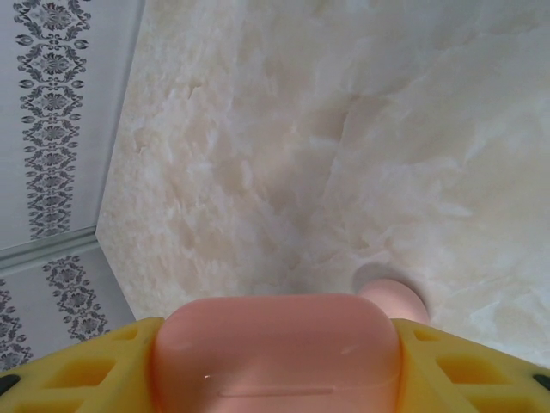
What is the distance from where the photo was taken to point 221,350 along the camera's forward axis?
0.07 metres

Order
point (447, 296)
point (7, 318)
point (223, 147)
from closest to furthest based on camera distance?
point (447, 296) → point (223, 147) → point (7, 318)

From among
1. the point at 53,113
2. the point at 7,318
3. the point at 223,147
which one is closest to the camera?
the point at 223,147

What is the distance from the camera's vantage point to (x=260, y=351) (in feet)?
0.23

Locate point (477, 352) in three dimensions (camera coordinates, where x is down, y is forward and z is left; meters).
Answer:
(0.030, 0.070, -0.042)

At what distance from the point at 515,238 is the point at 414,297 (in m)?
0.07

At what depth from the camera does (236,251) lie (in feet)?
1.14

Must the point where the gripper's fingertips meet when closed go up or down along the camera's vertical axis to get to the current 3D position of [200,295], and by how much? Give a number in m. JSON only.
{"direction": "down", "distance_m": 0.074}

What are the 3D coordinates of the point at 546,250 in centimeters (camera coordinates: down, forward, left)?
(1.9, 16.0, -13.0)

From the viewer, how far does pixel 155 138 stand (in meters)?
0.41

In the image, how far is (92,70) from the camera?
0.43 meters

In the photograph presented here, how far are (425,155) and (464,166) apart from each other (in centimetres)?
2.1

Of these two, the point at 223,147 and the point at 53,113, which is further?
the point at 53,113

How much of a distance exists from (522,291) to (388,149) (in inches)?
4.06

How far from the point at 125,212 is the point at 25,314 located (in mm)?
322

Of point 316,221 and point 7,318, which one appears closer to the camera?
point 316,221

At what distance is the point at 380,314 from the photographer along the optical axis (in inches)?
3.05

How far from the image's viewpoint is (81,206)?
26.38 inches

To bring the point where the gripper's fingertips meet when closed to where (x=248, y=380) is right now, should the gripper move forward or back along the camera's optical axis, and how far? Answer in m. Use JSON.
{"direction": "back", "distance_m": 0.022}

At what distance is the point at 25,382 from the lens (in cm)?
6.1

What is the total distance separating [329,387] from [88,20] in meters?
0.45

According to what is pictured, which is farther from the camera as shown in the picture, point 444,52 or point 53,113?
point 53,113

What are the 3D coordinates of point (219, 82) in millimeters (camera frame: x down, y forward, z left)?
(-114, 299, 49)

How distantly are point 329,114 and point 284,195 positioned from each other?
7.9 centimetres

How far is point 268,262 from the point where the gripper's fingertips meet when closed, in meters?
0.22

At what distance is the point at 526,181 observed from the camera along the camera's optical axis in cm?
15.9

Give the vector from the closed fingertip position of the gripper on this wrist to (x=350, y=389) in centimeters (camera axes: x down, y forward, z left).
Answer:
(0.3, -2.2, -1.5)
